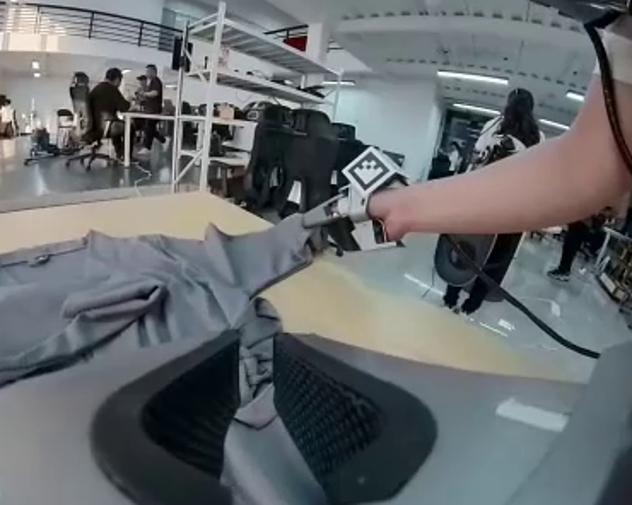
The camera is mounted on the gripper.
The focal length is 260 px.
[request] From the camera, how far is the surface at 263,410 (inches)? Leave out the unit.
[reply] 8.3
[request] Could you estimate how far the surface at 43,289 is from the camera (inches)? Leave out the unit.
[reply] 8.8
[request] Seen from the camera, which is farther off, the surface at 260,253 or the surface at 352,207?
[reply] surface at 260,253
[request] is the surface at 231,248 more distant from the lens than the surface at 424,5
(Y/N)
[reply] N
